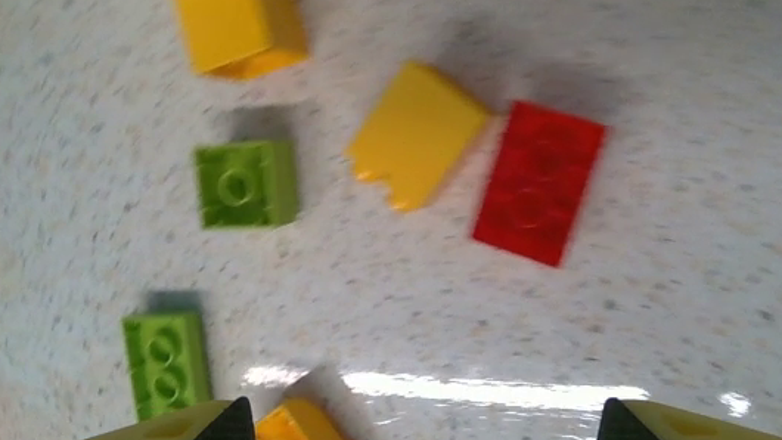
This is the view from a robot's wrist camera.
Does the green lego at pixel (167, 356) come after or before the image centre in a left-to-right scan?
Before.
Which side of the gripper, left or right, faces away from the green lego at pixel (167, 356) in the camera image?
Right.
